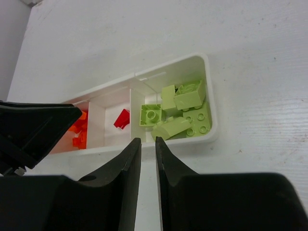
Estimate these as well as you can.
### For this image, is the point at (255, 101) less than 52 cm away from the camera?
yes

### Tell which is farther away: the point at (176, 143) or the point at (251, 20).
It would be the point at (251, 20).

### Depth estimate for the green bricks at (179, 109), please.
Roughly 23.8 cm from the viewpoint.

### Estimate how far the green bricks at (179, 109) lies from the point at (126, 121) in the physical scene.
That's roughly 9.8 cm.

